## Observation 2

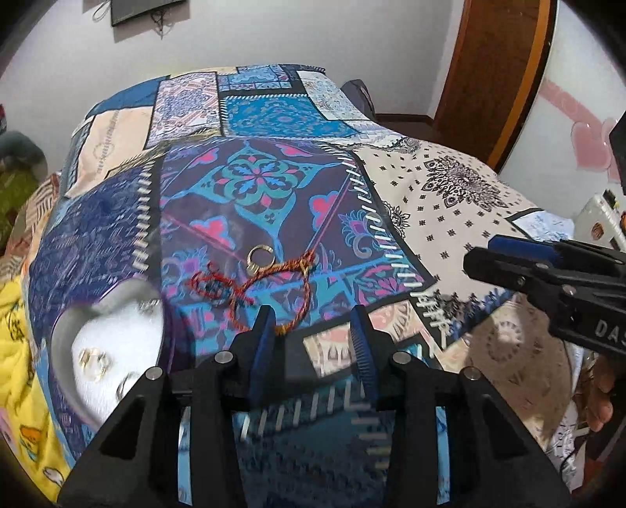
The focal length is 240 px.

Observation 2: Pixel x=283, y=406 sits one hundred twelve millimetres from the camera.
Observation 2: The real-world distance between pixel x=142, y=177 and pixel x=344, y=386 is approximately two hundred forty-eight millimetres.
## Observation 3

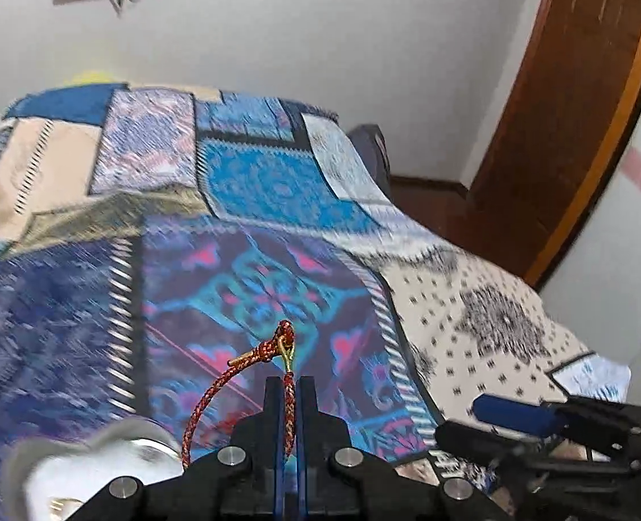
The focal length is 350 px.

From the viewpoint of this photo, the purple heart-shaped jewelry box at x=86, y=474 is one hundred fifteen millimetres away.
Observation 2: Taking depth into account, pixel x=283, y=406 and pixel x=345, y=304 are seventy-nine millimetres apart.
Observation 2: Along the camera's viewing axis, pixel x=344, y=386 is one hundred twenty-one millimetres out.
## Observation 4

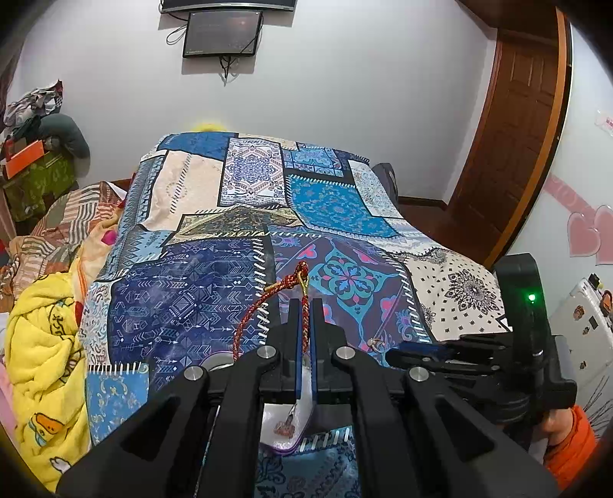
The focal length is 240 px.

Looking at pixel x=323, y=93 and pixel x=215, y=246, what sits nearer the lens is pixel x=215, y=246.
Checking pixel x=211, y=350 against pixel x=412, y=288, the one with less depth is pixel x=211, y=350.
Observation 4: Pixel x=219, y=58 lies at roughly nine hundred eight millimetres from the camera.
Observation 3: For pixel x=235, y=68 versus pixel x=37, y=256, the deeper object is pixel x=235, y=68.
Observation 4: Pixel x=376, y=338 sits two hundred fifty-nine millimetres from the camera.
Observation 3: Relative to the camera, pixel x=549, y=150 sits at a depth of one thousand five hundred twenty-eight millimetres.
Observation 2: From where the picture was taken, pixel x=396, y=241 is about two hundred two millimetres away.
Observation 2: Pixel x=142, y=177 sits one hundred eighty-five millimetres from the camera.
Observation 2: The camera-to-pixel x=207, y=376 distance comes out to sixty-six millimetres.
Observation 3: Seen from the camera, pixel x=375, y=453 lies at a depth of one hundred ninety-nine millimetres.
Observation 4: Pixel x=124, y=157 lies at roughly one thousand sixty-eight millimetres from the camera.
